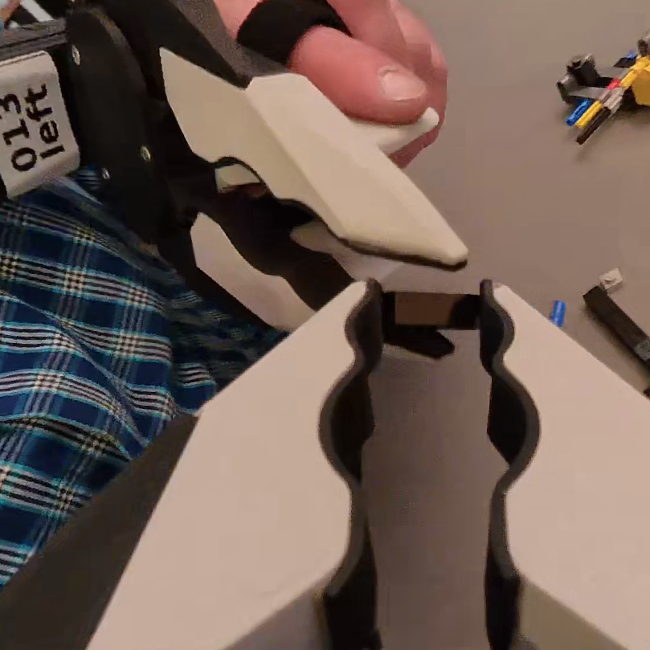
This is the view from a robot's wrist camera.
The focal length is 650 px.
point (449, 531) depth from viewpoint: 25 cm
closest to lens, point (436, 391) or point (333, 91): point (333, 91)
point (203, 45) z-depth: 17 cm
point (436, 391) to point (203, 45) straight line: 18 cm
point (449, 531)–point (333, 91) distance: 17 cm
